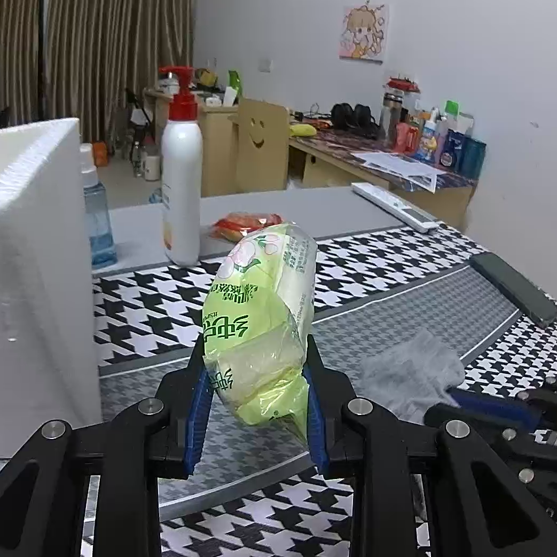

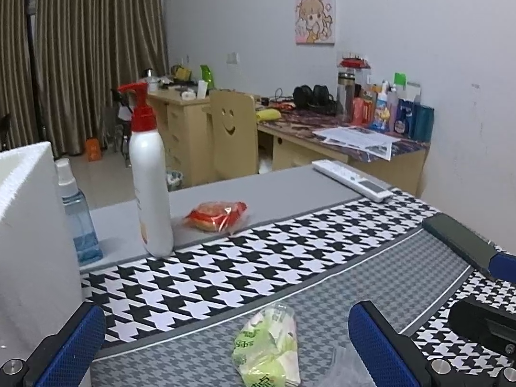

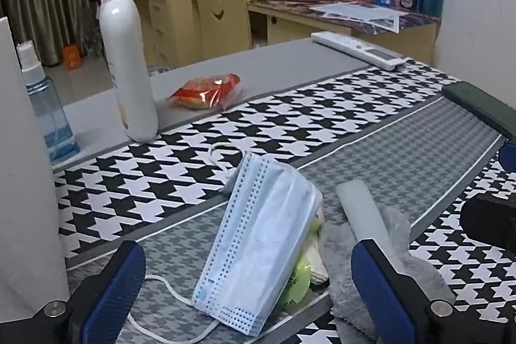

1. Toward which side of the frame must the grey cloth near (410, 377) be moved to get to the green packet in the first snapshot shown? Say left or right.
left
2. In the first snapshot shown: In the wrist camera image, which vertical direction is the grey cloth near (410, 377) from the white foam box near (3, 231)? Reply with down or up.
down
